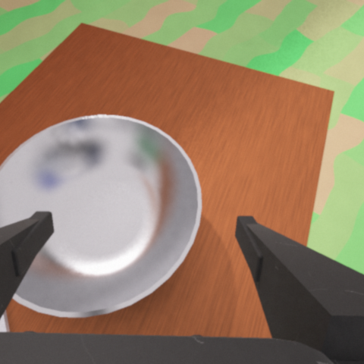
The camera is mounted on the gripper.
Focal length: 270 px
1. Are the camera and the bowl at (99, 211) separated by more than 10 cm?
yes
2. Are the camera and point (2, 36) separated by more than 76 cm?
no
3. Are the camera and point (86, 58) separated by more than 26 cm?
yes
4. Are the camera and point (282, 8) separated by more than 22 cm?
yes
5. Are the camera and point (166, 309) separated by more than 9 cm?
yes
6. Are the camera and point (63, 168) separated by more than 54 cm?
no
